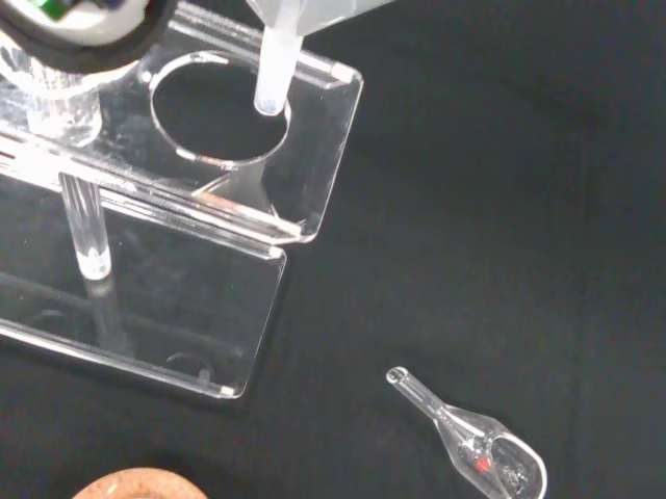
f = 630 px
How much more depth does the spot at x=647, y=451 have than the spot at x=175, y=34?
about 6.2 inches
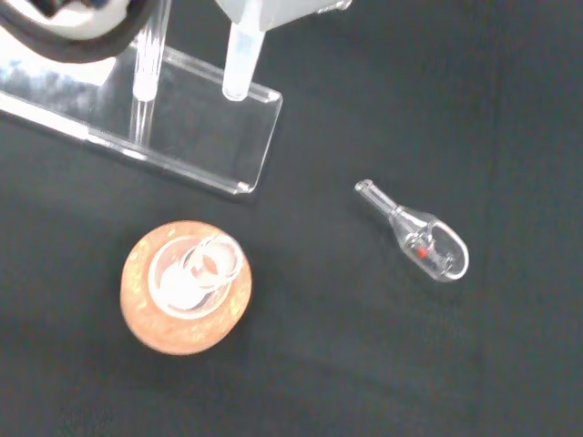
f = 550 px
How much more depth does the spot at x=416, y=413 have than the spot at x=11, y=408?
about 2.9 inches
